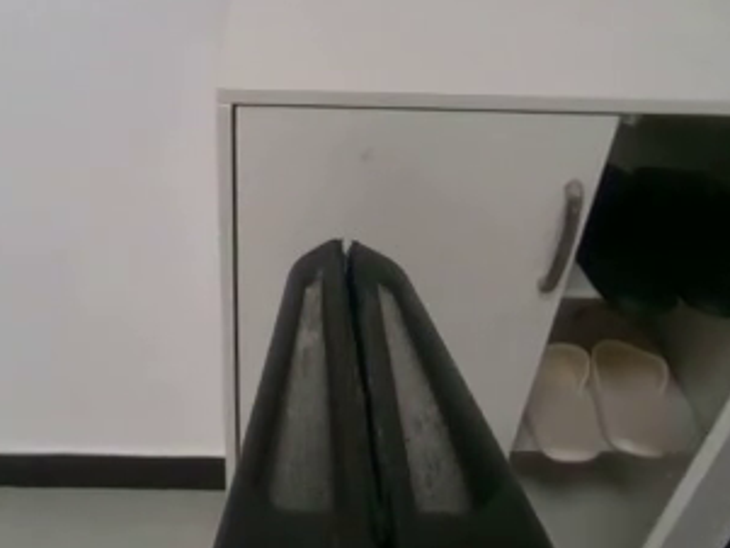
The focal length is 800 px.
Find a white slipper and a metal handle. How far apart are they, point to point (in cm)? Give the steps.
White slipper: pixel (641, 406), depth ≈ 89.8 cm
Metal handle: pixel (571, 187), depth ≈ 55.9 cm
Offset in the image plane ≈ 28.3 cm
Depth offset = 89.8 - 55.9 = 33.9 cm
Straight-line distance = √(offset in the image plane² + depth offset²) = √(28.3² + 33.9²) = 44.2 cm
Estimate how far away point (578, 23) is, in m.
0.619
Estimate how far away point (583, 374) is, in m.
0.921
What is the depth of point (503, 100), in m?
0.516
